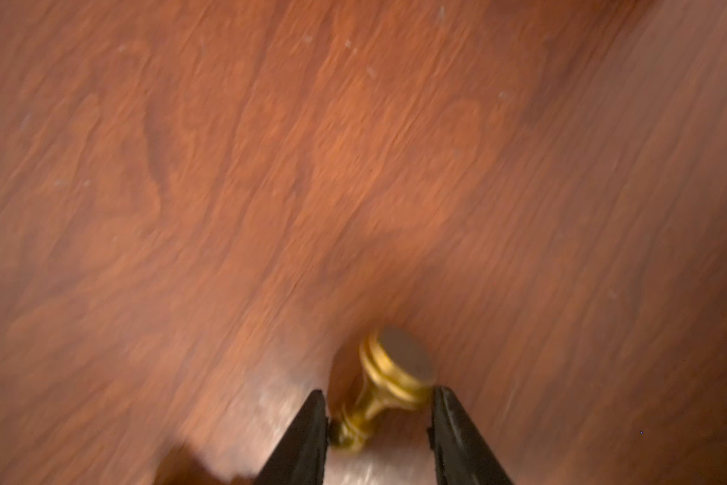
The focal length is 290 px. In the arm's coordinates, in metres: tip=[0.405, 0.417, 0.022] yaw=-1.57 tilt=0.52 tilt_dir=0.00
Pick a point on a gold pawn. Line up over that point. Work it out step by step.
Gold pawn: at (399, 374)
Spot straight below the gripper: (388, 409)
Offset right in the image ≈ 0.003 m
Offset up in the image ≈ 0.014 m
Image right, in the arm's axes = (cos(yaw), sin(yaw)) = (cos(-1.57), sin(-1.57)) = (0.001, -1.000)
Image up, in the arm's axes = (-sin(yaw), cos(yaw)) = (1.000, 0.001)
Move = offset right × image right + offset up × image up = 0.003 × (0.001, -1.000) + 0.014 × (1.000, 0.001) = (0.014, -0.003) m
New position = tip + move = (0.405, 0.417) + (0.014, -0.003) = (0.419, 0.414) m
Distance to move = √(0.014² + (-0.003)²) = 0.014 m
Already lined up (within 0.02 m)? 0.014 < 0.02, so yes
